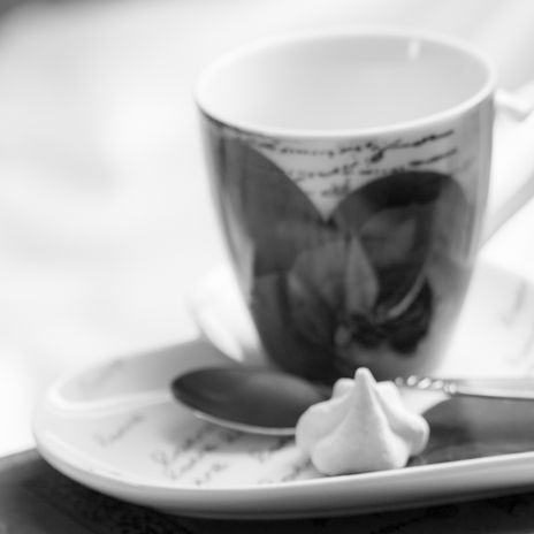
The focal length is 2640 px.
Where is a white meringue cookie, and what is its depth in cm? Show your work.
Location: (360, 428)
Edges: (296, 435), (425, 421)
Size in the image = √((425 - 296)² + (435 - 421)²) = 130 px
Actual size ≈ 3.1 cm
Depth = focal length × actual size / size in the image = 2640 × 3.1 / 130 = 63.0 cm
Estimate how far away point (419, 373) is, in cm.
69.6
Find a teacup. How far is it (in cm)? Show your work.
Location: (360, 189)
Edges: (327, 382), (387, 32)
Size in the image = √((387 - 327)² + (382 - 32)²) = 355 px
Actual size ≈ 9.1 cm
Depth = focal length × actual size / size in the image = 2640 × 9.1 / 355 = 67.7 cm
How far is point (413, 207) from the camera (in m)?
0.664
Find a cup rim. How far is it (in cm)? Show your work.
Location: (343, 36)
Edges: (193, 88), (495, 70)
Size in the image = √((495 - 193)² + (88 - 70)²) = 303 px
Actual size ≈ 8.1 cm
Depth = focal length × actual size / size in the image = 2640 × 8.1 / 303 = 70.6 cm
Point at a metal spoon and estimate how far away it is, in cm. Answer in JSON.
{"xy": [297, 394], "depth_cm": 67.2}
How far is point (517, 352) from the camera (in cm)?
70.5
